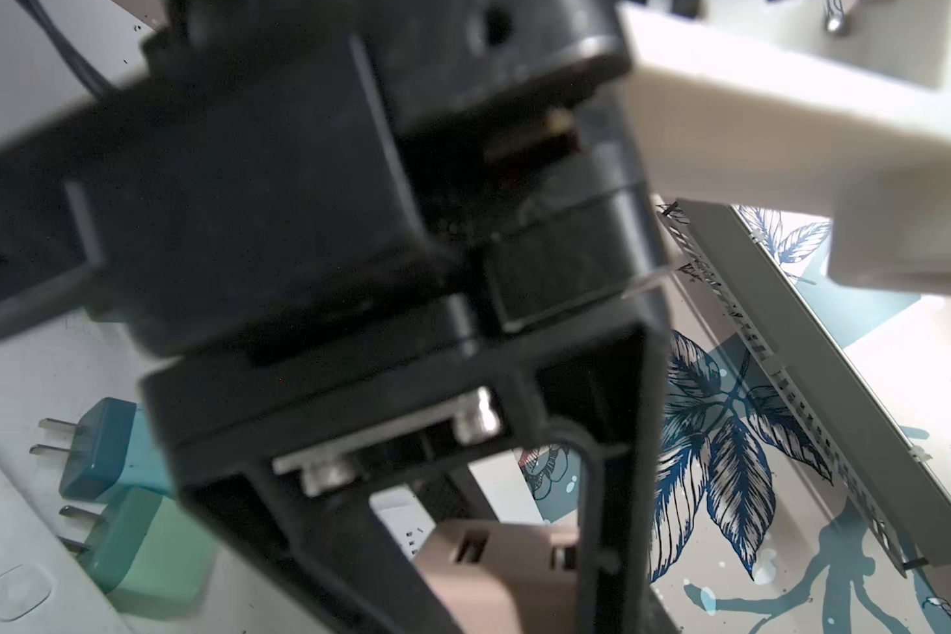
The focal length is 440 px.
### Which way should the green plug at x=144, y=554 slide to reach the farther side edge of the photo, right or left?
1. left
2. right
2

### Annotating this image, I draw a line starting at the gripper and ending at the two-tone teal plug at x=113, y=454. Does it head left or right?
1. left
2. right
1

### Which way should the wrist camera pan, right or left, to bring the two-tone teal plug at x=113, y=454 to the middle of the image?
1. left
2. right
1

